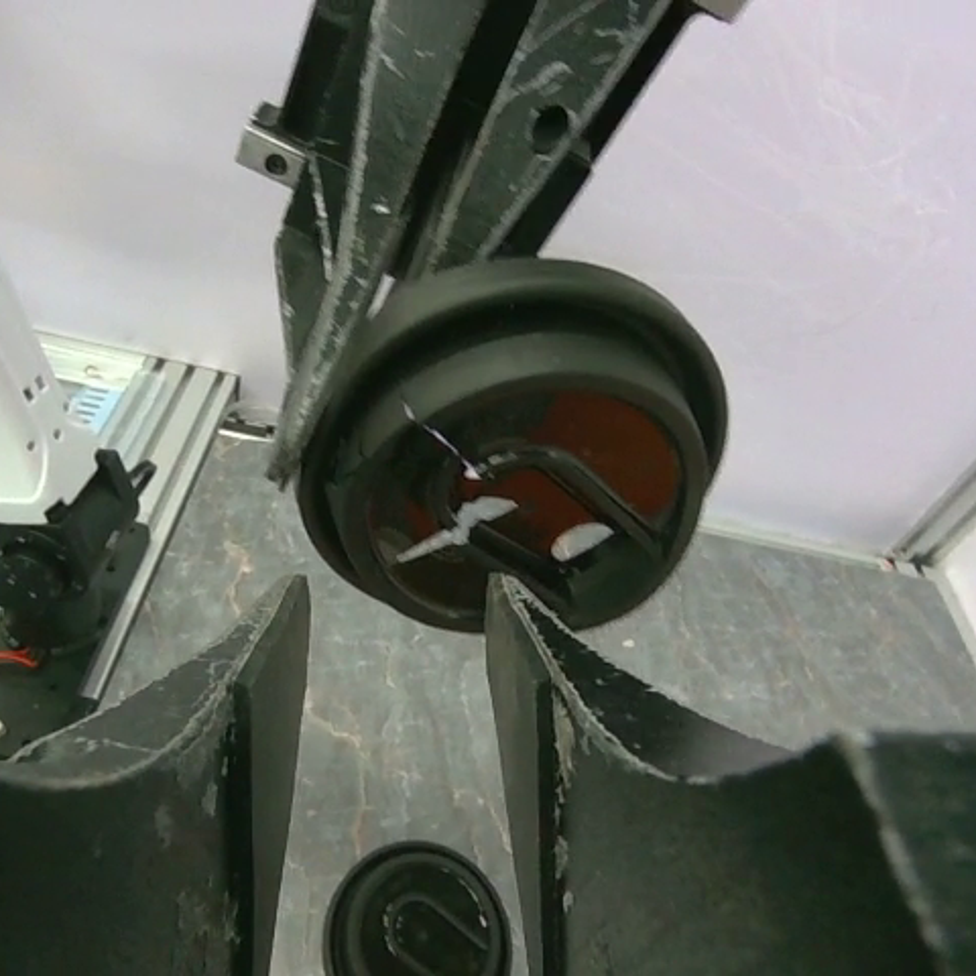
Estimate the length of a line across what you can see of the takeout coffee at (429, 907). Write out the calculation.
Physical size ~ 8.3 cm
Endpoints: (328, 907), (503, 907)
Size in pixels = 503 - 328 = 175 px
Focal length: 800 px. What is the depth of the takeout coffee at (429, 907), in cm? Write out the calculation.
Depth = focal length * physical size / size in pixels = 800 * 8.3 / 175 = 37.9 cm
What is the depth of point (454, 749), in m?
0.545
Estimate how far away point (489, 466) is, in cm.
14.7
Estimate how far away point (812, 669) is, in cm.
65.9
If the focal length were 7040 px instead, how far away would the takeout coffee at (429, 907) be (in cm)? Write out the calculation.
Depth = focal length * physical size / size in pixels = 7040 * 8.3 / 175 = 333.9 cm
